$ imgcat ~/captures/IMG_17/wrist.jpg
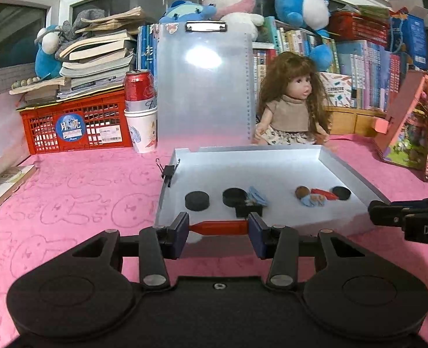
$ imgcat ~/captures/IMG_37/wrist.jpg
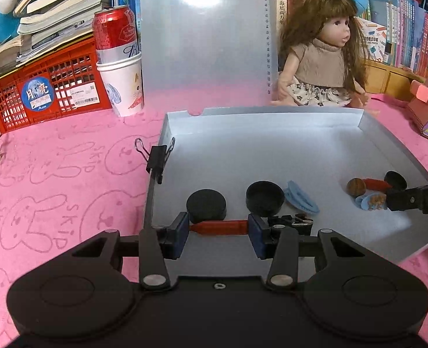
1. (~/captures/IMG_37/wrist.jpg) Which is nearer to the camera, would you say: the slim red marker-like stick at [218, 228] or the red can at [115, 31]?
From the camera's viewpoint, the closer of the slim red marker-like stick at [218, 228] and the red can at [115, 31] is the slim red marker-like stick.
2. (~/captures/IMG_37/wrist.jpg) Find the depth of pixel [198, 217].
Pixel [198, 217] is at a depth of 0.171 meters.
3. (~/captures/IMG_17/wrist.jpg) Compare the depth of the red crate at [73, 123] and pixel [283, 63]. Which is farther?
Between the red crate at [73, 123] and pixel [283, 63], the greater distance from the camera belongs to the red crate at [73, 123].
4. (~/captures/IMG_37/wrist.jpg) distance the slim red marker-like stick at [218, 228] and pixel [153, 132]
The direct distance between the slim red marker-like stick at [218, 228] and pixel [153, 132] works out to 0.183 meters.
